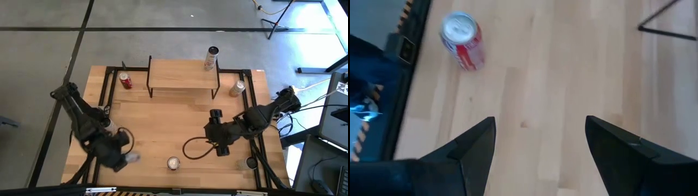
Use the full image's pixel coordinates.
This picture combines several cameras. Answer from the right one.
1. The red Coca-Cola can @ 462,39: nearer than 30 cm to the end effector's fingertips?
Yes
